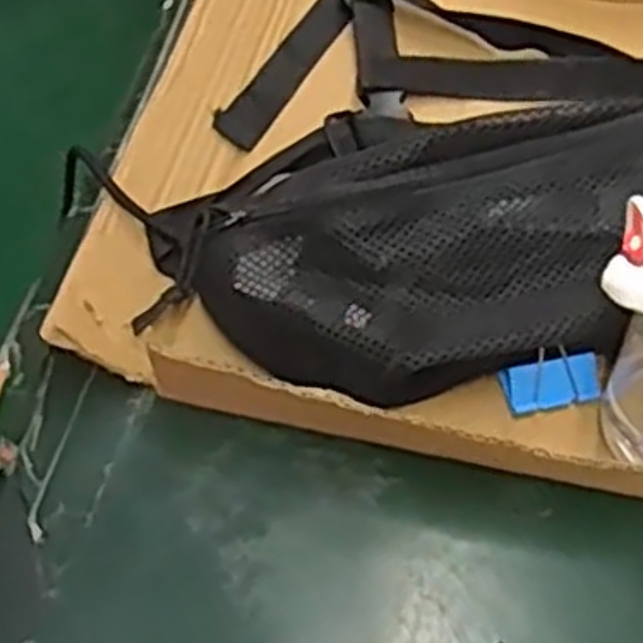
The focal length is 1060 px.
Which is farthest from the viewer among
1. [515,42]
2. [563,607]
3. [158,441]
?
[515,42]

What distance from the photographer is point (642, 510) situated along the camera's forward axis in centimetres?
45.4

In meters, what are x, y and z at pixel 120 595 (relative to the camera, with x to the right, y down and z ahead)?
(-0.082, 0.111, 0.446)

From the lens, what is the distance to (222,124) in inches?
22.07

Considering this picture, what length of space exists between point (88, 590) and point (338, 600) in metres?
0.103

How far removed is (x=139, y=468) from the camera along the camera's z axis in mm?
474

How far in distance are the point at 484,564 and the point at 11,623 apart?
194 millimetres

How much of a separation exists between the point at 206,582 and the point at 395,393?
0.361 feet

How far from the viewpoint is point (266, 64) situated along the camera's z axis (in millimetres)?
591

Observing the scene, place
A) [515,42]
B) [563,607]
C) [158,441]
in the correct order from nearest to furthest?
1. [563,607]
2. [158,441]
3. [515,42]

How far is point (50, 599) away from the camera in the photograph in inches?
17.53

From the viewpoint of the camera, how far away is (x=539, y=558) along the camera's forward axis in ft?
1.467

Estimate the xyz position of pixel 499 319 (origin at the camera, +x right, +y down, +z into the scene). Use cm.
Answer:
(7.9, -0.1, 46.7)

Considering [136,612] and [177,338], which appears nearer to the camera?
[136,612]

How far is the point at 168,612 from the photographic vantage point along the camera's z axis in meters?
0.441

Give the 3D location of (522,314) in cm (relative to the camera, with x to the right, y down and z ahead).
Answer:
(8.9, -0.3, 46.7)

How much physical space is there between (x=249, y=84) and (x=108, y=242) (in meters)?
0.135

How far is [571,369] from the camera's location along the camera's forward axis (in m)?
0.476

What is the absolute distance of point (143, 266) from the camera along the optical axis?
20.08 inches

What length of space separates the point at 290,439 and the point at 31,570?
121 millimetres

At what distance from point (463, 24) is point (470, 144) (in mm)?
150

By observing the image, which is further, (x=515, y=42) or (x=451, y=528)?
(x=515, y=42)

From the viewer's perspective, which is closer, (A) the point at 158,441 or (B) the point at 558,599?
(B) the point at 558,599
